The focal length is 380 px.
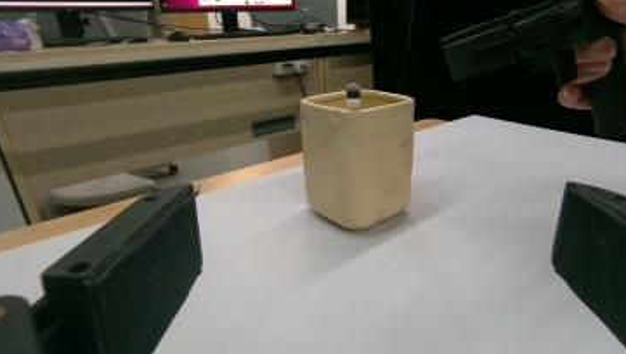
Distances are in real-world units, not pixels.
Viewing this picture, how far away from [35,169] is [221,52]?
68.2 cm

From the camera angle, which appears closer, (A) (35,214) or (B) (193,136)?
(A) (35,214)

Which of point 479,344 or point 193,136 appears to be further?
point 193,136

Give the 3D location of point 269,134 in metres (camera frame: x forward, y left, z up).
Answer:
(1.657, 0.186, 0.185)

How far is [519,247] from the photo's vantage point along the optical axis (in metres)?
0.292

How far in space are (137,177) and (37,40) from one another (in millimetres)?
798

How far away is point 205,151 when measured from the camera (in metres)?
1.536

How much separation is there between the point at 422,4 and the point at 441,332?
131.5 cm

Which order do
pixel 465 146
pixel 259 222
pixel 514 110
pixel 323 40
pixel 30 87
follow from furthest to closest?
pixel 323 40 → pixel 514 110 → pixel 30 87 → pixel 465 146 → pixel 259 222

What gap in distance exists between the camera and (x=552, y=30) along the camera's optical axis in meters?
0.213

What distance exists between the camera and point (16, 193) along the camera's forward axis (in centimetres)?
118.3

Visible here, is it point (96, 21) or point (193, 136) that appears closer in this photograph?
point (193, 136)

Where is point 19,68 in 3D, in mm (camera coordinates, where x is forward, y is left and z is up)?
(1061, 792, 294)

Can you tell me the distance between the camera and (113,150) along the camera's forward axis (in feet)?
4.373

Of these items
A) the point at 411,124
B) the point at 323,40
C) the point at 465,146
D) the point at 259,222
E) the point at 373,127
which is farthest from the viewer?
the point at 323,40

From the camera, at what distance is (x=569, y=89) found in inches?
10.52

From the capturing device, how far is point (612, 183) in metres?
0.389

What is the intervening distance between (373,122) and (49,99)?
1242 mm

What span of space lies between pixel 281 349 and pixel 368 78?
1.711 metres

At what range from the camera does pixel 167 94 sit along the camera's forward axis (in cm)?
137.6

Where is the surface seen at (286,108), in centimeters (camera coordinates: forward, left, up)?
(165.1, 11.1, 29.9)

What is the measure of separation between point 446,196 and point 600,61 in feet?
0.597

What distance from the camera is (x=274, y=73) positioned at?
1571mm
